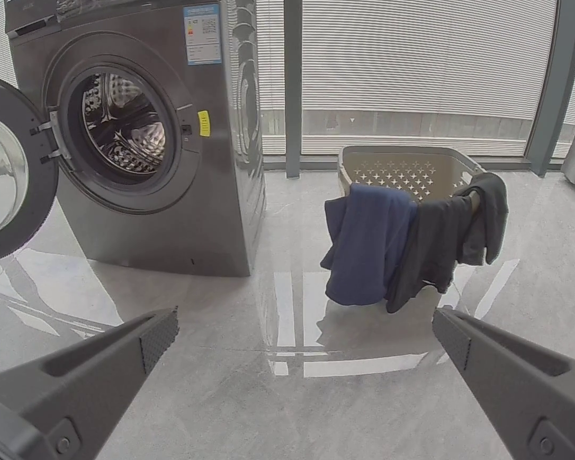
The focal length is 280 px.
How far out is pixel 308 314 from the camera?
0.736 metres

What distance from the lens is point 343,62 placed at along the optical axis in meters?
1.089

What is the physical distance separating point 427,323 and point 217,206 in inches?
24.29

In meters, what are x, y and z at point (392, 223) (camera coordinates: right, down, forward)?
(0.214, -0.010, 0.544)

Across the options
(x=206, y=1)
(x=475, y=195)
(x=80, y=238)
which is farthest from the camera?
(x=80, y=238)

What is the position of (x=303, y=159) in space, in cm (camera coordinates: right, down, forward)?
(8.1, -35.0, 134.6)

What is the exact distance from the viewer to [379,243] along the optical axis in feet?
1.857

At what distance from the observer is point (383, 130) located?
129.7 cm

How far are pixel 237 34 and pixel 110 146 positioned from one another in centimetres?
55.6

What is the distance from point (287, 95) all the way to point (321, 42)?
0.310 metres

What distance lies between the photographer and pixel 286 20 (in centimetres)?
86.0

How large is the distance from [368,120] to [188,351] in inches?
48.34

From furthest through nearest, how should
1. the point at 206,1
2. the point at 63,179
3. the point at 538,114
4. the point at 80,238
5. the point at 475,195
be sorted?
the point at 538,114, the point at 80,238, the point at 63,179, the point at 475,195, the point at 206,1

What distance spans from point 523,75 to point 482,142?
0.453 m

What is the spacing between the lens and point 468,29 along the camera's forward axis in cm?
93.1

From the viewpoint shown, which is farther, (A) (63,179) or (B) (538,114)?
(B) (538,114)

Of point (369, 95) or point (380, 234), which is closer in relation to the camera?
point (380, 234)

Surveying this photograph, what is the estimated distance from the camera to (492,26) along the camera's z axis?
35.44 inches

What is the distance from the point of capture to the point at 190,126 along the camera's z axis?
1.740 feet

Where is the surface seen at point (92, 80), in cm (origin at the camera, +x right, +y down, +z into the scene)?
(-47.8, -33.5, 51.7)

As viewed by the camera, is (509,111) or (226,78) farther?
(509,111)

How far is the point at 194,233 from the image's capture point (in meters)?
0.717

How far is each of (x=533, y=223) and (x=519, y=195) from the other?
240 millimetres
